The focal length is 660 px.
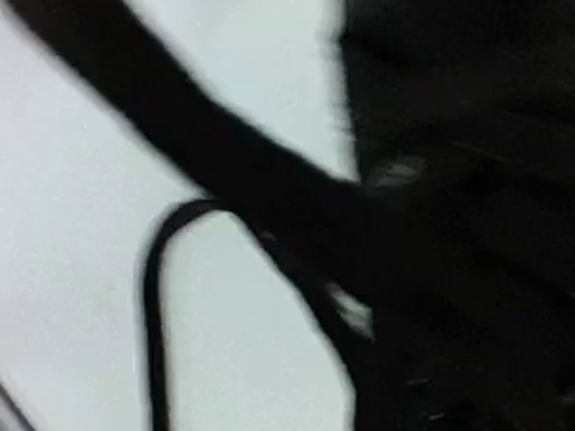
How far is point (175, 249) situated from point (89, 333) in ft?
0.286

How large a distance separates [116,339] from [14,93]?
160mm

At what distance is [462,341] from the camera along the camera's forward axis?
0.102m

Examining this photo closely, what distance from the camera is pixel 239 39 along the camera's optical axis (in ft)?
0.669

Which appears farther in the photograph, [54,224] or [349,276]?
[54,224]

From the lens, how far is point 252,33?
0.199 metres

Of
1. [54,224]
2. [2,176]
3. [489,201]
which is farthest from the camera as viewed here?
[2,176]

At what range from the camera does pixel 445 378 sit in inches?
4.04

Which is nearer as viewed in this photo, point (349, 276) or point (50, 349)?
point (349, 276)

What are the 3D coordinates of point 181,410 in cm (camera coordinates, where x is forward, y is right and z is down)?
(24.1, -4.1, 7.3)

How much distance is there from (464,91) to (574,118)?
0.062 feet

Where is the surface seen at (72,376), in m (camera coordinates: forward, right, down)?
(0.310, -0.107, 0.078)

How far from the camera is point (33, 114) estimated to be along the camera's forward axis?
1.066 ft

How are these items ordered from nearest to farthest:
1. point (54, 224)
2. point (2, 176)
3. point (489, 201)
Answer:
point (489, 201), point (54, 224), point (2, 176)

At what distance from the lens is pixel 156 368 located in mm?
250

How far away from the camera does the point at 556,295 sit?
9.4 cm

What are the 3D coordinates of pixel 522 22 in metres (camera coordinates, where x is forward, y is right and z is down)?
(0.096, 0.036, -0.030)

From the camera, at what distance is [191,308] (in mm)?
231

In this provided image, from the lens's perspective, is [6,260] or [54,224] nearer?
[54,224]

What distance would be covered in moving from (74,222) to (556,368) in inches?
9.60

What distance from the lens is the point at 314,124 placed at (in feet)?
0.599
